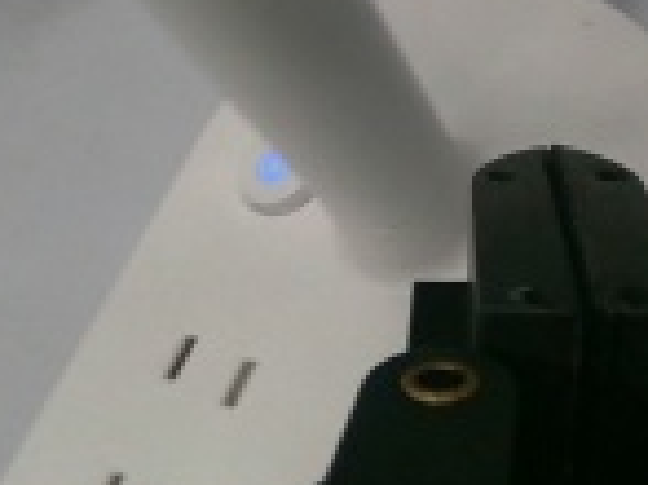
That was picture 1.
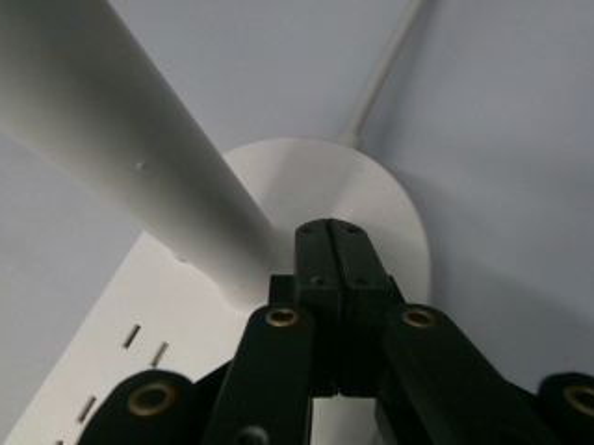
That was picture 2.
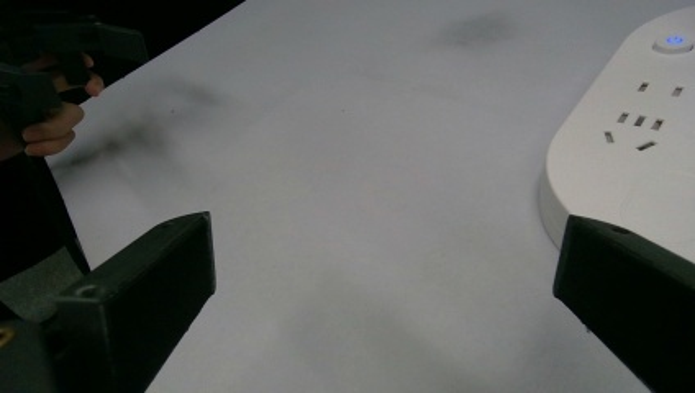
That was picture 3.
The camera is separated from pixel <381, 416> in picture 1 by 6.6 centimetres.
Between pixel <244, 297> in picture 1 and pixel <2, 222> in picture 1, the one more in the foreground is pixel <244, 297> in picture 1.
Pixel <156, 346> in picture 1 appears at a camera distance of 16.5 centimetres.
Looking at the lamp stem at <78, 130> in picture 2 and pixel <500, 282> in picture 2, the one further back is pixel <500, 282> in picture 2.
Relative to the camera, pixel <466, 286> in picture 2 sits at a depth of 13.1 centimetres.
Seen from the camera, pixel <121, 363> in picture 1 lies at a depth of 16.6 centimetres.
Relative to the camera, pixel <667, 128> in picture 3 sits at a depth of 14.9 centimetres.
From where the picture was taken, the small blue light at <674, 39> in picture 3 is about 17.8 centimetres away.
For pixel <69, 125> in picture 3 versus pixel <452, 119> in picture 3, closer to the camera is pixel <452, 119> in picture 3.
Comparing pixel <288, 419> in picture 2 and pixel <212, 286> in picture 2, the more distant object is pixel <212, 286> in picture 2.
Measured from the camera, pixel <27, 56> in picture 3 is 28.4 centimetres away.
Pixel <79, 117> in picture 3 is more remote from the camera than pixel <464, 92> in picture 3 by 6.6 centimetres.
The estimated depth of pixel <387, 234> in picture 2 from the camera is 11.4 centimetres.
